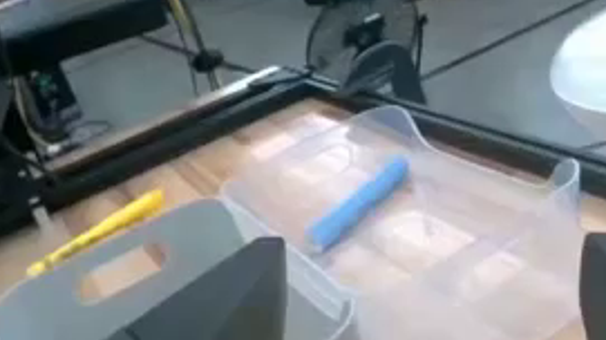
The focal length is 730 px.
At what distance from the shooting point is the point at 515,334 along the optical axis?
1.154ft

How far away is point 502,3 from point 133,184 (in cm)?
308.0

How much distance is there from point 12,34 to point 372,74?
610mm

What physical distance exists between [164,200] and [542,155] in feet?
1.188

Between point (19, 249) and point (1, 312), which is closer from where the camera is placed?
point (1, 312)

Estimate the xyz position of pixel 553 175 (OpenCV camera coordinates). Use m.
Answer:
(0.175, 0.004, 0.491)

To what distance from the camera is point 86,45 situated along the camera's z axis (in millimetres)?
1142

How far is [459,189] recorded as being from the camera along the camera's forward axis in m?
0.534

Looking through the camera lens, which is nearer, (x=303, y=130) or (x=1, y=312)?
(x=1, y=312)

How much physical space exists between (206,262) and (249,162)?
27.6 cm

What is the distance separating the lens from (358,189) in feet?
1.806

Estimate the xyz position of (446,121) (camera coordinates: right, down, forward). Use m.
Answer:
(0.125, -0.042, 0.620)

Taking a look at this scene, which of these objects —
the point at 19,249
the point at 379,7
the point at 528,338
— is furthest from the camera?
the point at 379,7

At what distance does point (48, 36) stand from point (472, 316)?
0.944 metres

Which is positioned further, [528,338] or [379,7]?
[379,7]

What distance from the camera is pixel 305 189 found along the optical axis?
61.7 cm

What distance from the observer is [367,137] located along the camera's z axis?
1.944 feet

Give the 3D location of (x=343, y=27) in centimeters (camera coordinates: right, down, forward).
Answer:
(19.2, -65.2, 330.0)

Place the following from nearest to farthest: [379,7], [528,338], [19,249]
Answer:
1. [528,338]
2. [19,249]
3. [379,7]

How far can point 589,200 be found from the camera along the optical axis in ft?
1.544

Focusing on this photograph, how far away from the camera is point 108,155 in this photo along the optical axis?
0.843 metres

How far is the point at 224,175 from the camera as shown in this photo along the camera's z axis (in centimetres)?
72.2

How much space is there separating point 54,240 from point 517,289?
48.0 centimetres
